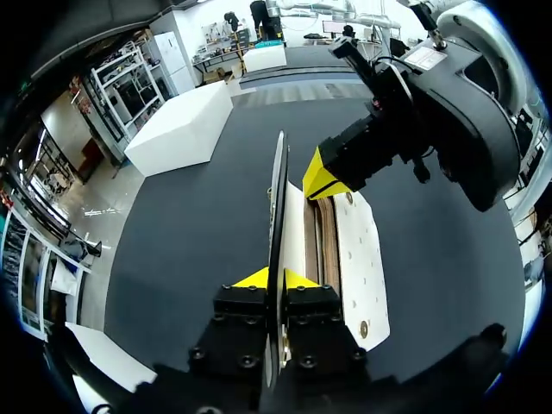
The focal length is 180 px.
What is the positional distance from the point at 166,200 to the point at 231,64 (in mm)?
5531

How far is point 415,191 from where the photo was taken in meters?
0.344

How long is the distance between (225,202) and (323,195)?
0.302m

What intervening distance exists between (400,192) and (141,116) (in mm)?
3816

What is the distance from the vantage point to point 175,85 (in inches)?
123.59

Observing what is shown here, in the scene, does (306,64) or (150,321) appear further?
(306,64)

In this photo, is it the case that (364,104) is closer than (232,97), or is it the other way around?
(364,104)

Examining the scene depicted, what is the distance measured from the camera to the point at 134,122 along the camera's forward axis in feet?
7.381

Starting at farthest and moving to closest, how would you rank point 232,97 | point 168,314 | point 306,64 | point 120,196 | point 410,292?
point 120,196 > point 306,64 > point 232,97 > point 168,314 > point 410,292

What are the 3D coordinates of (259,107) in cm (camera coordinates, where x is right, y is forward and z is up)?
(-6.9, 68.3, 41.0)

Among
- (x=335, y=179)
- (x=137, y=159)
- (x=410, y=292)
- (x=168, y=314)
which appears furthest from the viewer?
(x=137, y=159)

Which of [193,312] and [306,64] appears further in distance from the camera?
[306,64]

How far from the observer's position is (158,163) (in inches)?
20.23

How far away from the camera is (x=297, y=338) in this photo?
60mm

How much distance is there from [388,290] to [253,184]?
0.372 meters

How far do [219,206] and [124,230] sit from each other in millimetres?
366

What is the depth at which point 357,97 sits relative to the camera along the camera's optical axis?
0.639 m

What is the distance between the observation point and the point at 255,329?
6.7cm

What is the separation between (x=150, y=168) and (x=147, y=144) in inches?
4.36

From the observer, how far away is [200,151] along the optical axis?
494 millimetres

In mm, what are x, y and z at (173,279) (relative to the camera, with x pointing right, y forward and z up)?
(-221, 328, -159)

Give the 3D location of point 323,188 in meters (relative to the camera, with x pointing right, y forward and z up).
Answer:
(0.043, 0.159, 0.015)

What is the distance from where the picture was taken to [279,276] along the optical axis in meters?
0.102
